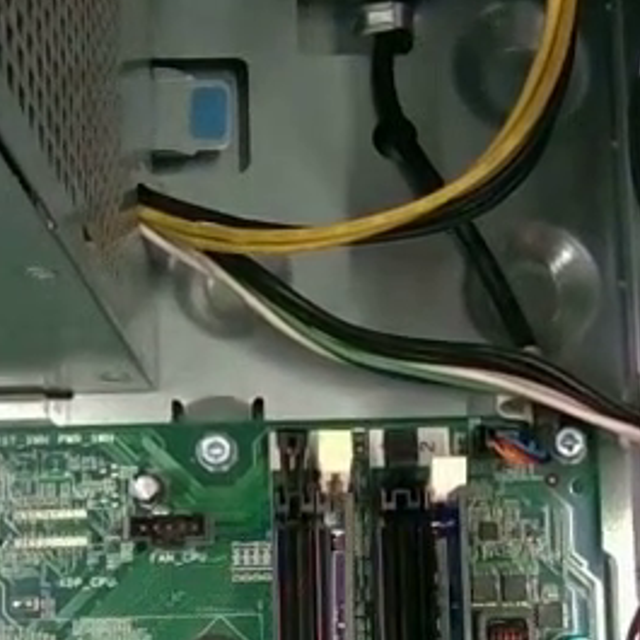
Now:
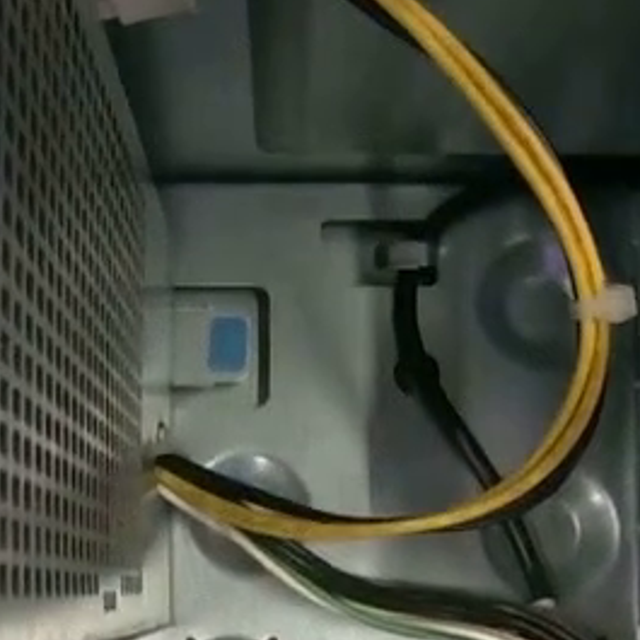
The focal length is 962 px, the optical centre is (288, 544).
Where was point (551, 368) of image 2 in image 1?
hidden
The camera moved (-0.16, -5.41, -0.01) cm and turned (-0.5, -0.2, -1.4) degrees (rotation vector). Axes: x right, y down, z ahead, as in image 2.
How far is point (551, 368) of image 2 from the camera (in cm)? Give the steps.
Match in image 1: hidden, so can't triangulate
Depth by eye ≈ 21.3 cm
